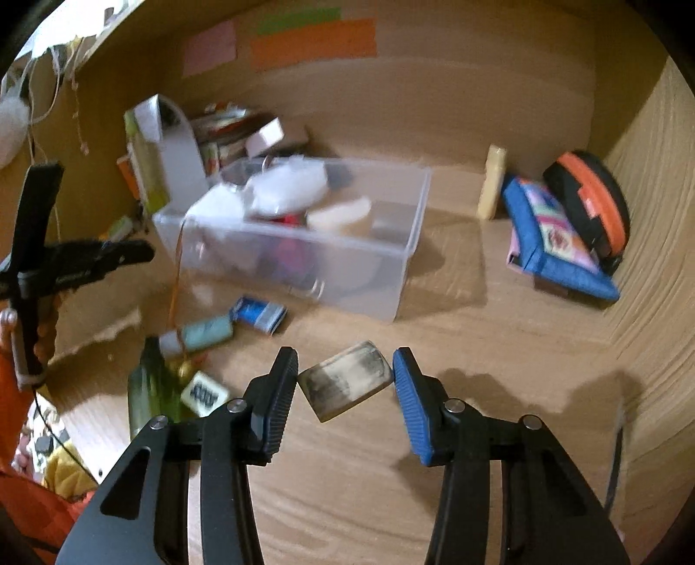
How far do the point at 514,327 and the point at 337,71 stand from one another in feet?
1.28

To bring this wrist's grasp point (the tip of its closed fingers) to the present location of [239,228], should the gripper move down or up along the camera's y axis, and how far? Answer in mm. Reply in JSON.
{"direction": "up", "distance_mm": 83}

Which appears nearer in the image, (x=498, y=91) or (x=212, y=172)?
(x=498, y=91)

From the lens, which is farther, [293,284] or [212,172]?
[212,172]

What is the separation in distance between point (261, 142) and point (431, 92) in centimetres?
25.1

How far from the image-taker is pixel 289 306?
0.23 m

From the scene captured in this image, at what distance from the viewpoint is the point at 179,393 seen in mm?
150

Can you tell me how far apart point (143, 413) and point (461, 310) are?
0.826 ft

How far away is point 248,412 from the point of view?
0.07m

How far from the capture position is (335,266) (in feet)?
0.62

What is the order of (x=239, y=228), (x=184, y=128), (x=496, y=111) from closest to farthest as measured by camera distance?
1. (x=239, y=228)
2. (x=496, y=111)
3. (x=184, y=128)

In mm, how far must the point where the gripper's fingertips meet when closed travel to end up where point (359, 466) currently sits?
68

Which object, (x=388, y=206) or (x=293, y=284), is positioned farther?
(x=388, y=206)

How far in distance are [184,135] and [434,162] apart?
372 millimetres

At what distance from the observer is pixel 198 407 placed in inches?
5.71

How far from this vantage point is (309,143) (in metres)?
0.39

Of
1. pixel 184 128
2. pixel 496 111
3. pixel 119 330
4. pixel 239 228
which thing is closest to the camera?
pixel 239 228

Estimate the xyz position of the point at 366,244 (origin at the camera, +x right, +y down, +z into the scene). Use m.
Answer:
(0.015, -0.028, 0.164)

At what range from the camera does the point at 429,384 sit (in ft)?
0.28

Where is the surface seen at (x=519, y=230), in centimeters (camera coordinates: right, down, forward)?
(17.5, -5.8, 22.1)

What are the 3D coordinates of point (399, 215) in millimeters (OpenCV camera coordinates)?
(68, -87, 307)

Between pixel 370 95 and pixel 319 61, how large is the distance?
0.314 ft

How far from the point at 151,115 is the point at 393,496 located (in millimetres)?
480

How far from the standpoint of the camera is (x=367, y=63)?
0.27 meters

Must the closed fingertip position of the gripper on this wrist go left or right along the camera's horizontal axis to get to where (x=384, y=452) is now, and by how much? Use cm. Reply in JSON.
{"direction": "right", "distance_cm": 2.4}

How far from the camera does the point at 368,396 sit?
4.37 inches

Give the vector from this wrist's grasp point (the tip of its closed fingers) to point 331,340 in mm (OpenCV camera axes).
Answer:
(-10, 3, 73)
